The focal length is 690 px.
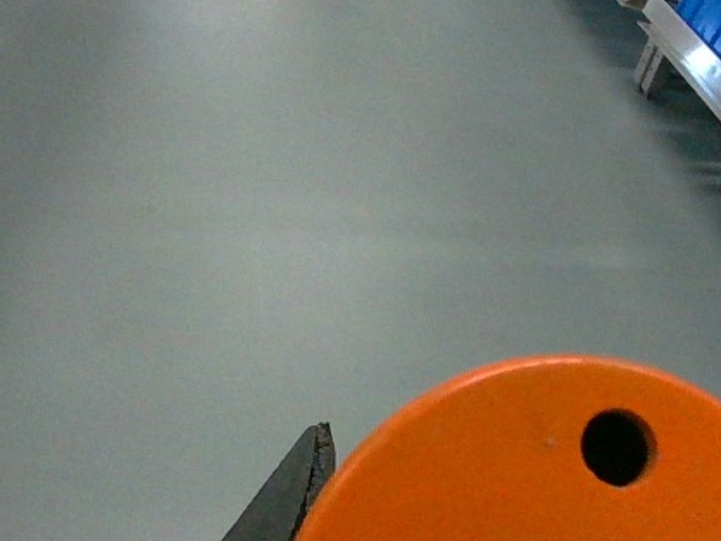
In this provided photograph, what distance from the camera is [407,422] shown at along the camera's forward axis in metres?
0.07

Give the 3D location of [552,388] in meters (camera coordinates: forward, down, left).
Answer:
(0.068, 0.012, -0.019)

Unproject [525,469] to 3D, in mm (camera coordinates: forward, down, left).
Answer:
(68, 20, -17)

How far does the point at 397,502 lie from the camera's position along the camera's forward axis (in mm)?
69

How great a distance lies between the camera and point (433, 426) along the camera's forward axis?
0.227 ft

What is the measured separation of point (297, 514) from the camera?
0.260 ft

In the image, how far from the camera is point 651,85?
2356 millimetres

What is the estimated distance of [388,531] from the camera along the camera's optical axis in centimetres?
6.8

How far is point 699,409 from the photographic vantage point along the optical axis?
6.7cm

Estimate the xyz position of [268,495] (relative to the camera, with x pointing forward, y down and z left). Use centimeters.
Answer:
(8.5, 2.8, 1.1)

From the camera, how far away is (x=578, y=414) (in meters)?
0.07

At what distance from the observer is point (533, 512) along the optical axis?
6.8cm
